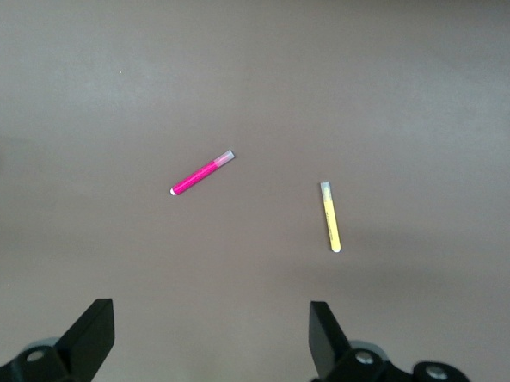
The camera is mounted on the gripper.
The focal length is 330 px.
Query: How far in front of the end effector tip, along its axis, is the magenta pen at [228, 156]?
Result: around 17.4 inches
Query: Seen from my wrist camera, is the magenta pen above or below my line, and how far?
Result: up by 2.5 inches
